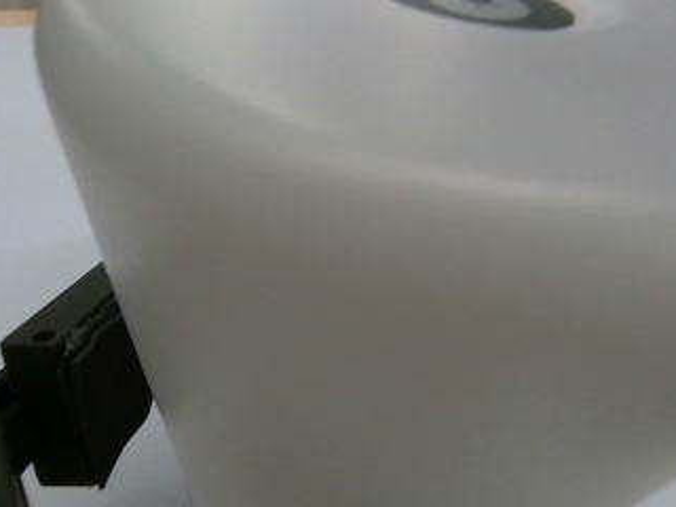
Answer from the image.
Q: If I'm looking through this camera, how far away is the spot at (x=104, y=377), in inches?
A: 2.7 in
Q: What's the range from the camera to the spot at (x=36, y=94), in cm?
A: 25.3 cm
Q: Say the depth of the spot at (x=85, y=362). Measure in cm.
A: 6.4 cm
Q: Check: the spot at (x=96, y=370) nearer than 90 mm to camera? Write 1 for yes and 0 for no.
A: 1
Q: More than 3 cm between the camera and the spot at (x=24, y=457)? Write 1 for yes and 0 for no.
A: 1
